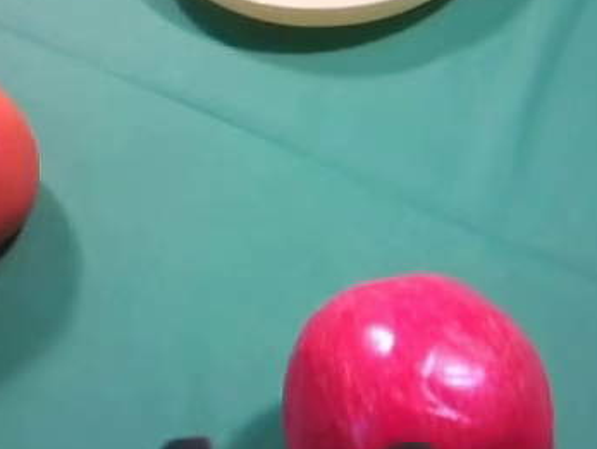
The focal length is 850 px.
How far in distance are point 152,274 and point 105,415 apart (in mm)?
59

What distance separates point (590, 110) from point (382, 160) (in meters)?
0.091

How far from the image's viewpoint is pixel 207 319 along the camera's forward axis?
31.8 centimetres

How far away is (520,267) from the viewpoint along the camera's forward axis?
32.4cm

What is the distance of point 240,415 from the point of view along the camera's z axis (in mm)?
296

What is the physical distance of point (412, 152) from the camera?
356 mm

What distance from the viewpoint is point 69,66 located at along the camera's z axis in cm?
39.2

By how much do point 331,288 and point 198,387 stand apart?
6.3 centimetres

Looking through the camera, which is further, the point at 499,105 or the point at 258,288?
the point at 499,105

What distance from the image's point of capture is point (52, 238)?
1.119ft

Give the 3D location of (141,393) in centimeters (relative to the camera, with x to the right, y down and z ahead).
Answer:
(-5.6, 6.1, 30.3)

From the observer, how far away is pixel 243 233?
1.111ft

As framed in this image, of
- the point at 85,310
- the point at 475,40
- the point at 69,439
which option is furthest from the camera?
the point at 475,40

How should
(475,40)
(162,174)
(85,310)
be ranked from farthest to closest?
(475,40), (162,174), (85,310)

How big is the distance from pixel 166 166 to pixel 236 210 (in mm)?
39

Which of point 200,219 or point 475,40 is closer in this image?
point 200,219

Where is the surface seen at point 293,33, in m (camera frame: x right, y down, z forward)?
(-0.002, -0.088, 0.397)

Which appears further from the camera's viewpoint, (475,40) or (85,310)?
(475,40)

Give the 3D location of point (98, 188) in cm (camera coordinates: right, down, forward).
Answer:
(-8.3, -1.5, 35.4)

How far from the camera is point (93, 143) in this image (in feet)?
1.204

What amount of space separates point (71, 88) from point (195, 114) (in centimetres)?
5.9

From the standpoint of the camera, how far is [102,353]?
0.312m

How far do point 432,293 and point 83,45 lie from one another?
236mm
